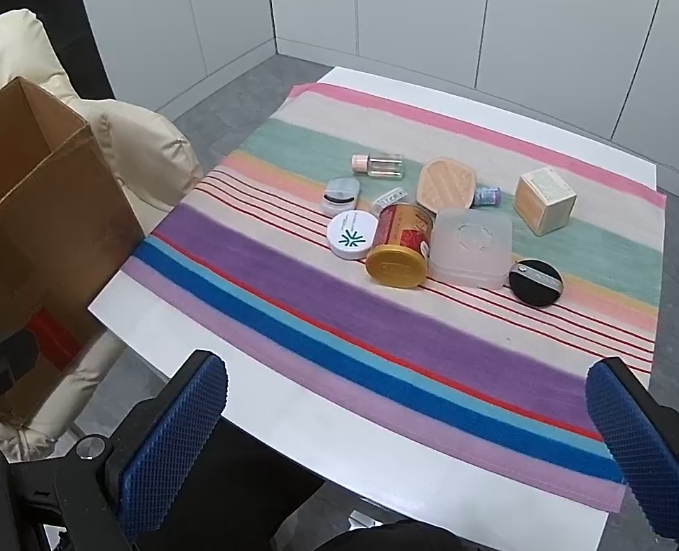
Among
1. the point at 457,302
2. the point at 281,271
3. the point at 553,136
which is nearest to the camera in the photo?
the point at 457,302

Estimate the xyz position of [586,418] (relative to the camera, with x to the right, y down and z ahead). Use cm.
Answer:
(20.6, 13.0, 31.4)

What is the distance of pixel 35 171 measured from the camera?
30.7cm

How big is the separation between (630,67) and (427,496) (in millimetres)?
1154

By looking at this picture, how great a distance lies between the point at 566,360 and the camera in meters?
0.347

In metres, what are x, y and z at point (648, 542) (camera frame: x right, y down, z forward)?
(0.571, 0.557, 0.565)

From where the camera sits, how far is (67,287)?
39.9cm

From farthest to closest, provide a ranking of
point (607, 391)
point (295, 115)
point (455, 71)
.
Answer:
point (455, 71) → point (295, 115) → point (607, 391)

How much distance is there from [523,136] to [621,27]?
0.691m

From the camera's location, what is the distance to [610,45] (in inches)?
33.63

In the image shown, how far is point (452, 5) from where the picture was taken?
106.5 centimetres

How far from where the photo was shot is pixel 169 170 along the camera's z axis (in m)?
0.521

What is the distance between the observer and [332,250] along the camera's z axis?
1.439 ft

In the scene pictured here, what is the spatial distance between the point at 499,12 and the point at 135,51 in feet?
3.708

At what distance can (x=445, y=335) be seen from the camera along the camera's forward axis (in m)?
0.378

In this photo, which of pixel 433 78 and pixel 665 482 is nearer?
pixel 665 482

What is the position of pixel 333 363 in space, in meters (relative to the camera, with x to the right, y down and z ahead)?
(-0.006, 0.077, 0.374)

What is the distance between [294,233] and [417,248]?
0.147 metres

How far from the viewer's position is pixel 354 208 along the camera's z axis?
0.470 meters

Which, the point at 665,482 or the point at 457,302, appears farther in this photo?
the point at 457,302

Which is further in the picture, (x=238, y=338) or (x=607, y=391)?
(x=238, y=338)

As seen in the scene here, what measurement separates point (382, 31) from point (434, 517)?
4.654 feet

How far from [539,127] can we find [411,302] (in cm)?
34.5
